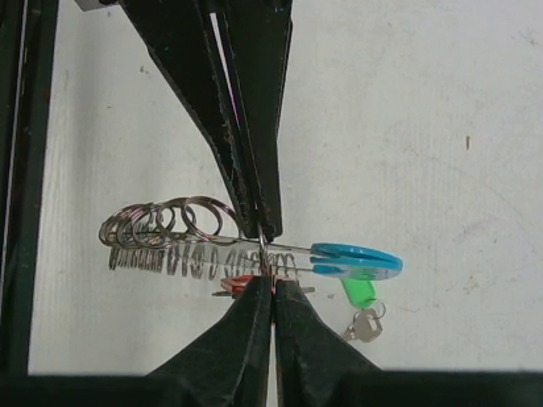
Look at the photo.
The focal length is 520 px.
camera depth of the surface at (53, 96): 39 centimeters
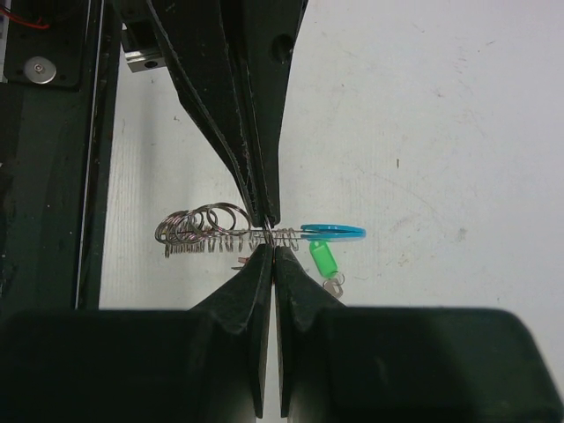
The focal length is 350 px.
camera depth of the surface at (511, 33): 53 centimeters
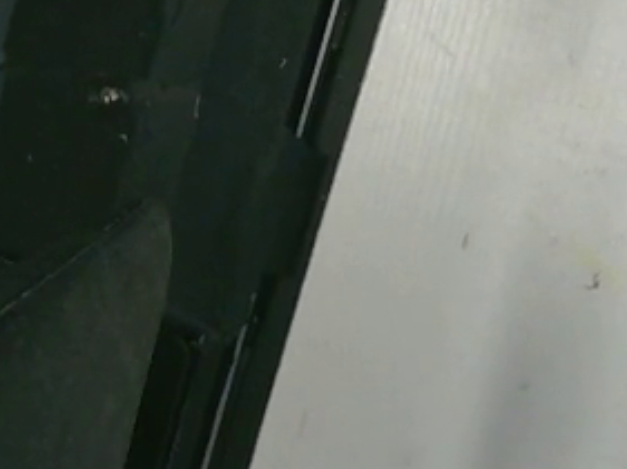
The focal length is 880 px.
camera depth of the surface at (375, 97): 34 centimeters
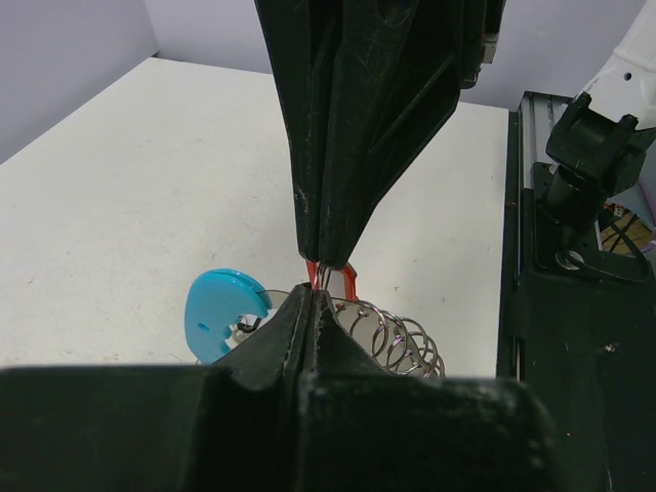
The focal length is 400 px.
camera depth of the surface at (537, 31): 62 centimeters
